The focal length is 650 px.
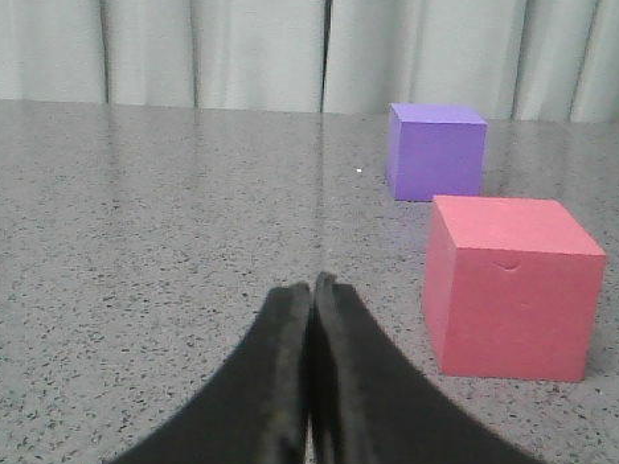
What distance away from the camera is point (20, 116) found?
65.4 centimetres

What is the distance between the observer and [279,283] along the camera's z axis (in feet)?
1.156

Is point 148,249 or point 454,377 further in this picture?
point 148,249

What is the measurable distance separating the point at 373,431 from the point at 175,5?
0.672 metres

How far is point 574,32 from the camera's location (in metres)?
0.679

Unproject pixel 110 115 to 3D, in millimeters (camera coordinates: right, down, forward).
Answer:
(-208, -122, 673)

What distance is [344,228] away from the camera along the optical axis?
1.389ft

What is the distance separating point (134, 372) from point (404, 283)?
0.150 meters

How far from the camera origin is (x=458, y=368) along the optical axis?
0.282m

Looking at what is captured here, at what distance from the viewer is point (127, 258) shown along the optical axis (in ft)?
1.224

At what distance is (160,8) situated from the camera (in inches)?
26.53

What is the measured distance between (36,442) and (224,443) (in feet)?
0.649

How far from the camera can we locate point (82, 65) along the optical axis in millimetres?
699

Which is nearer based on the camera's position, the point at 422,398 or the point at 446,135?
the point at 422,398

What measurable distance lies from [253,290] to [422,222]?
5.71 inches

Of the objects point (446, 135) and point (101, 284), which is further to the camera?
point (446, 135)

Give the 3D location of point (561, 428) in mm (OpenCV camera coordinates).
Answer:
(96, 74, 256)

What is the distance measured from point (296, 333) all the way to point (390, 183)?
1.306 feet

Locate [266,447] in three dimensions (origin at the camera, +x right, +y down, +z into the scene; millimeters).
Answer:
(-4, 22, 70)

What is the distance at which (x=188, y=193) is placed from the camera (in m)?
0.472

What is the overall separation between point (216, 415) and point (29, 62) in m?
0.714

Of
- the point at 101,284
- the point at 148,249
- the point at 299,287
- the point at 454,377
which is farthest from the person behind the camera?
the point at 148,249

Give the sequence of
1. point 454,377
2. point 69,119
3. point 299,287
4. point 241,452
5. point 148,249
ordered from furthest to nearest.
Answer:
point 69,119, point 148,249, point 454,377, point 299,287, point 241,452
